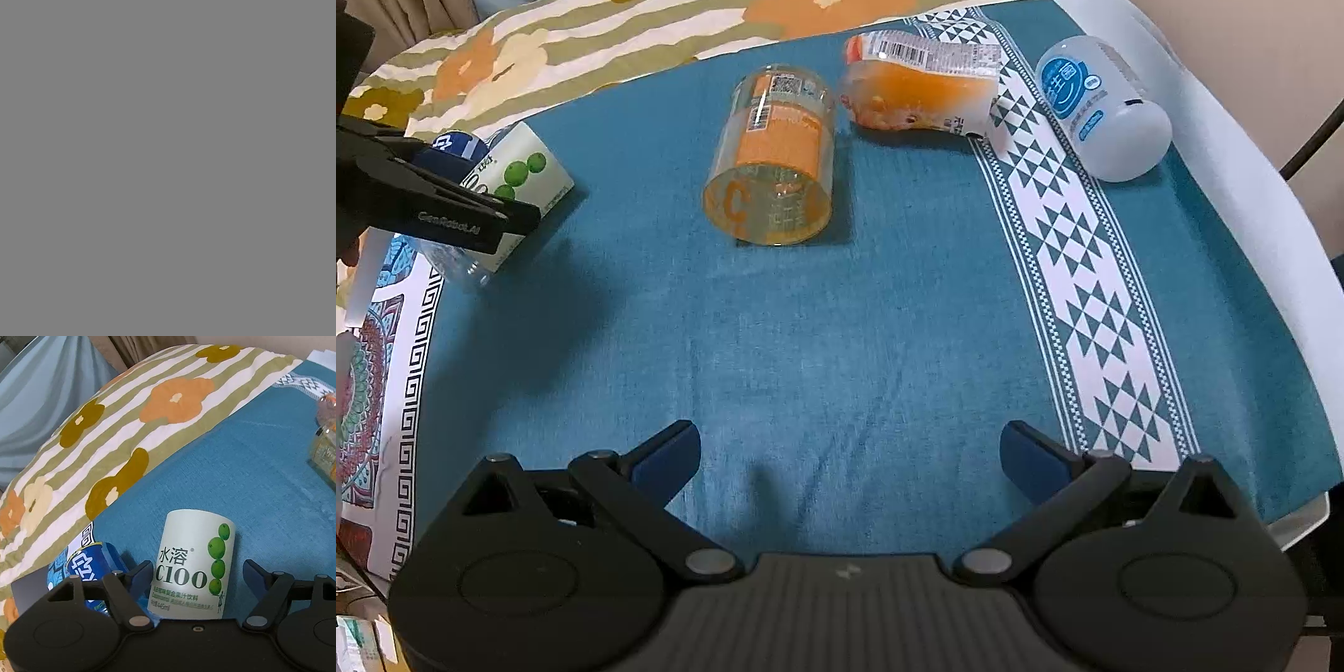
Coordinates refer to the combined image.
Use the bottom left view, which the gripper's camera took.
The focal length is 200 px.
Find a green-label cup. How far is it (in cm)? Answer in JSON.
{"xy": [192, 565], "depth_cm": 13.4}
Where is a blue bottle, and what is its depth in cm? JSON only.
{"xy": [88, 567], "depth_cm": 15.8}
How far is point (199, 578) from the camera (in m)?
0.133
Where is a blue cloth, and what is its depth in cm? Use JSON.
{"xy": [256, 494], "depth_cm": 20.7}
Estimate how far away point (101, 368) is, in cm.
89.9
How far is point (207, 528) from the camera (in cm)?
14.1
